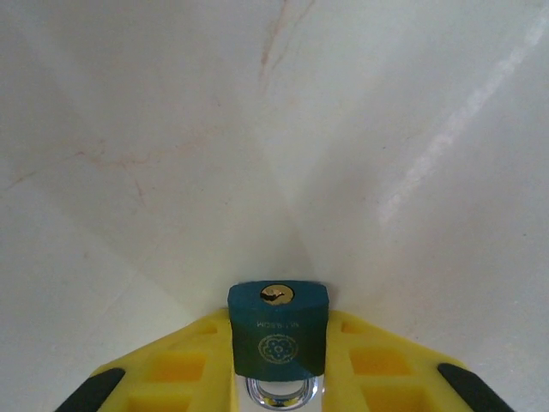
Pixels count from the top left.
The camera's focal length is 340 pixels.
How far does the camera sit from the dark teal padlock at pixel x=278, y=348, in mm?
The depth is 81 millimeters.
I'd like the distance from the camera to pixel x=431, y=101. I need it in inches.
Depth: 2.8 inches.
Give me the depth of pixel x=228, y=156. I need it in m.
That's 0.075 meters.
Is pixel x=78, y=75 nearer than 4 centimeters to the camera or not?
No.
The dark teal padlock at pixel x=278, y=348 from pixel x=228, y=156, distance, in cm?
Straight line: 4.7 centimeters.
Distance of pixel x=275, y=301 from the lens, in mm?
It's 81 millimeters away.
